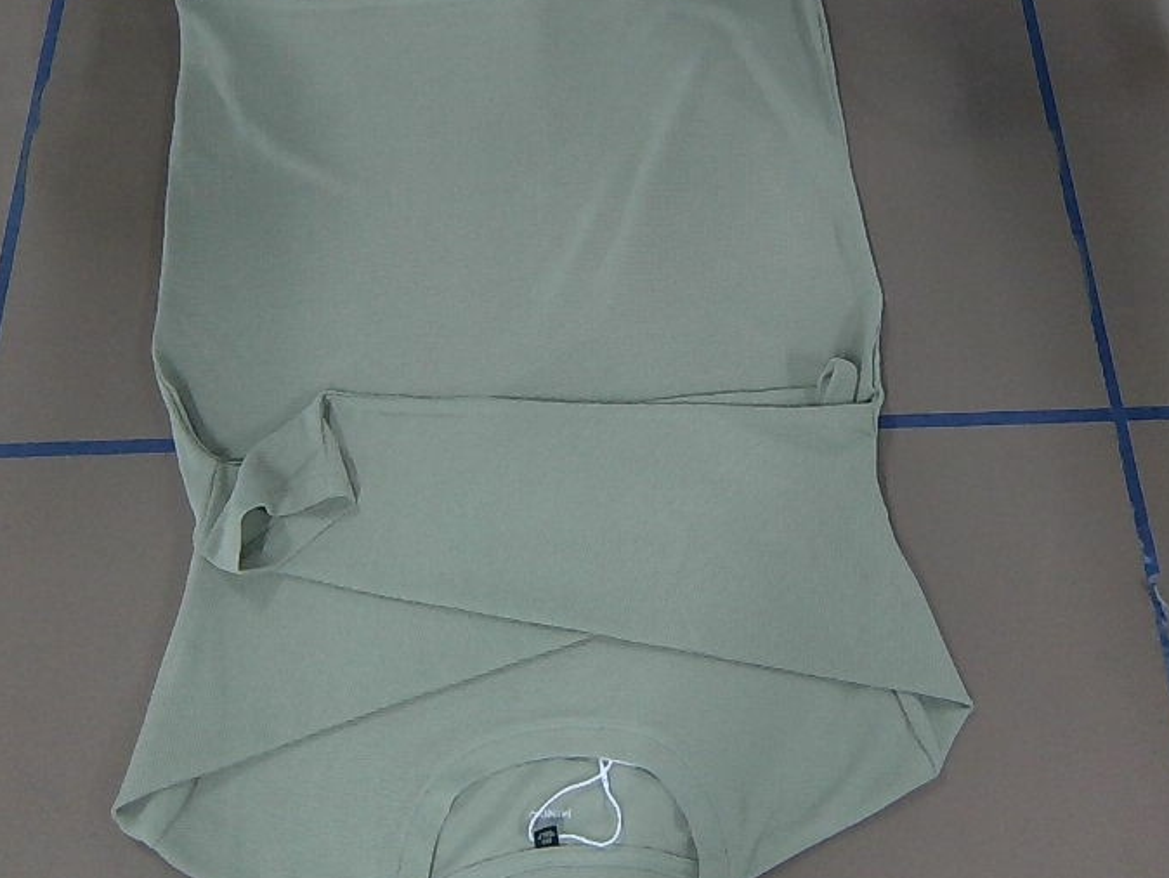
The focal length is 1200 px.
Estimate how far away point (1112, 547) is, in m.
0.817
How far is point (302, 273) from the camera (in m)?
0.872
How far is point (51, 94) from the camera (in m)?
0.925
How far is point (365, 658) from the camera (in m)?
0.760
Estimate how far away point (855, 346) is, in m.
0.868
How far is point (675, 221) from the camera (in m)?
0.903
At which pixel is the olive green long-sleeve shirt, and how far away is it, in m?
(519, 382), 0.842 m
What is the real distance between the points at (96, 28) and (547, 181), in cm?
38.9
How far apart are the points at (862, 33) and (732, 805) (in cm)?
59.5
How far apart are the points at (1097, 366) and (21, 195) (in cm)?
80.4
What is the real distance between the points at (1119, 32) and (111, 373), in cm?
83.7
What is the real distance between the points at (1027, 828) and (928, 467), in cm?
23.2
